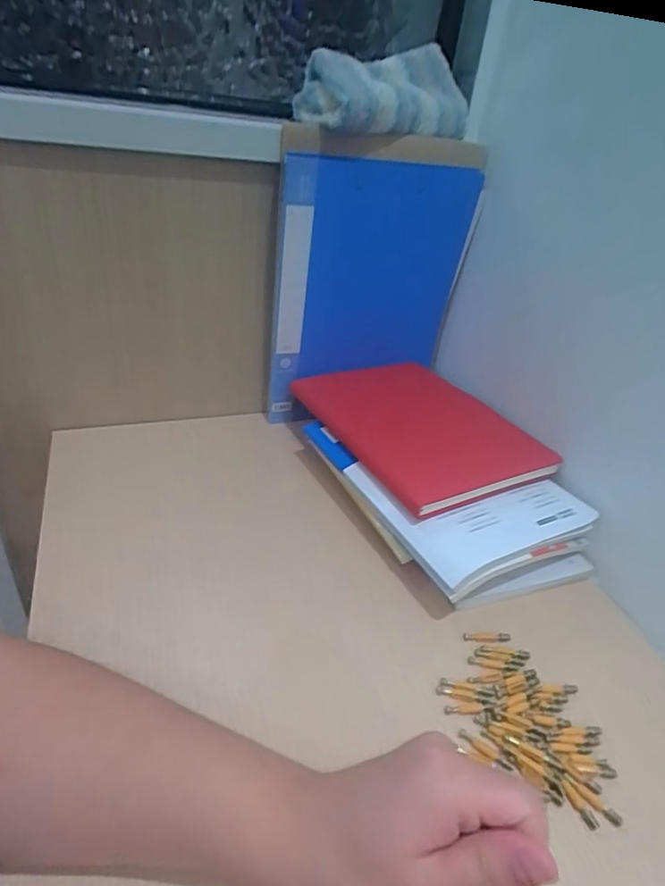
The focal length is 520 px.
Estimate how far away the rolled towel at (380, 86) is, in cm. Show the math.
Endpoints: (292, 99), (468, 108)
Actual span ≈ 18.5 cm
Apparent span = √((468 − 292)² + (108 − 99)²) = 176 px
Distance = focal length × actual span / apparent span = 520 × 18.5 / 176 = 54.7 cm
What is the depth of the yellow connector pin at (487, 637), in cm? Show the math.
Endpoints: (462, 637), (511, 638)
Actual span ≈ 4.1 cm
Apparent span = √((511 − 462)² + (638 − 637)²) = 49 px
Distance = focal length × actual span / apparent span = 520 × 4.1 / 49 = 43.5 cm
